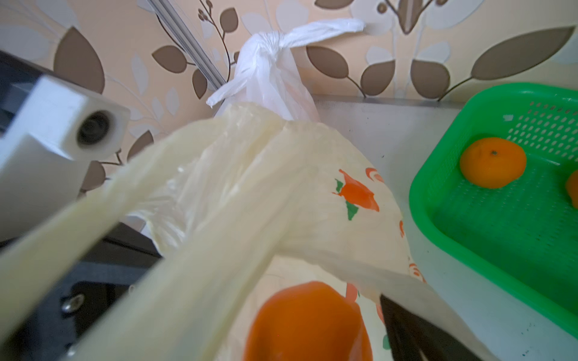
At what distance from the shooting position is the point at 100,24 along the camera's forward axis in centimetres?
46.2

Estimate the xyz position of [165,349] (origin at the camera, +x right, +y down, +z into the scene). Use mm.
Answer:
(-43, 54, 68)

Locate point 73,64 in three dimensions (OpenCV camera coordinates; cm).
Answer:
(-48.1, -22.8, 44.0)

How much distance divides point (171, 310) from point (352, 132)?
460mm

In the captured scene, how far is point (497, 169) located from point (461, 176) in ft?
0.170

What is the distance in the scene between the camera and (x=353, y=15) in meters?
0.382

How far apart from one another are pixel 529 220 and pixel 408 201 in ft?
0.516

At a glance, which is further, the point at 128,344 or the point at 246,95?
the point at 246,95

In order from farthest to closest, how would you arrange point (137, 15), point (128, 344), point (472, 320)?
1. point (137, 15)
2. point (472, 320)
3. point (128, 344)

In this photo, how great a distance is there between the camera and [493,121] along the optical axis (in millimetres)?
334

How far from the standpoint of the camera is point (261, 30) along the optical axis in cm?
48.9

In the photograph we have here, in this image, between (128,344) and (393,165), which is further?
(393,165)

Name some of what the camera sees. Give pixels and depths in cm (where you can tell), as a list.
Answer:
- orange [306, 322]
- knot [269, 40]: 34.9 cm

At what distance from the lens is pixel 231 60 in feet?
2.022

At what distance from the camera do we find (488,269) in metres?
0.228

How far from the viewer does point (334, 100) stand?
538mm

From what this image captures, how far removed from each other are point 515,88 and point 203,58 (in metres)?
0.749

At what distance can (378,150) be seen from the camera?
0.430 metres
